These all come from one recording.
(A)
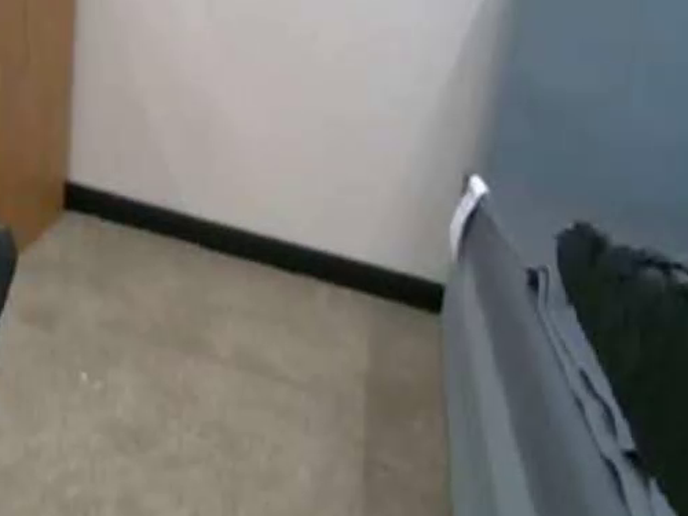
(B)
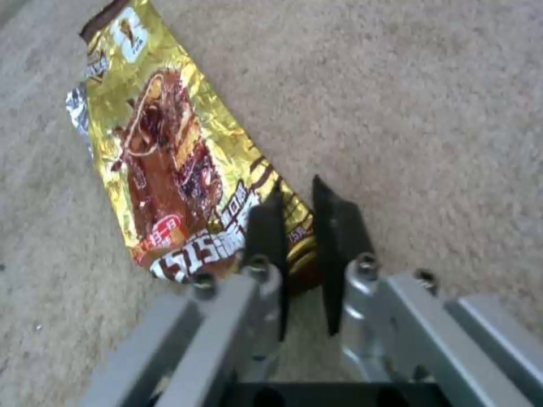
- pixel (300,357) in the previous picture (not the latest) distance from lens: 116.0 centimetres
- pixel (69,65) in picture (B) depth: 25.3 centimetres
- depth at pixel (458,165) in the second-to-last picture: 134.3 centimetres
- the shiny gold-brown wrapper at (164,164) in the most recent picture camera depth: 14.7 centimetres
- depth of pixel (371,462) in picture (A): 98.8 centimetres
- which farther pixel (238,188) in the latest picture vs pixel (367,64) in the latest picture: pixel (367,64) in the latest picture
